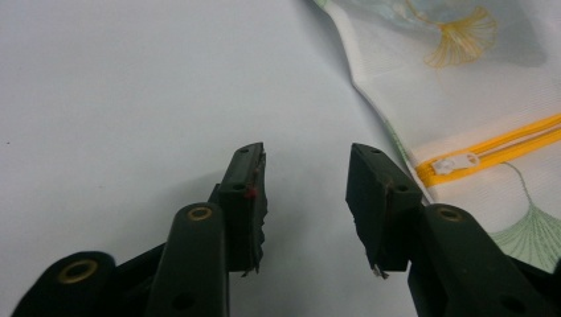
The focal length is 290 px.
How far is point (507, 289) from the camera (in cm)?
5.0
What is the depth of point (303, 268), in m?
0.129
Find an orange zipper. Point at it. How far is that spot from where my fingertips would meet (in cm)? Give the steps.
Where the fingertips would meet: pixel (306, 163), depth ≈ 11.2 cm
Orange zipper: pixel (503, 144), depth ≈ 16.5 cm
Ahead = object depth - fingertip depth = 16.5 - 11.2 = 5.3 cm
Right of the fingertips ≈ 11.9 cm
Down from the fingertips ≈ -1.0 cm
Total distance = sqrt(ahead^2 + right^2 + down^2) = sqrt(5.3^2 + 11.9^2 + (-1.0)^2) = 13.1 cm
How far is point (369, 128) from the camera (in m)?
0.166
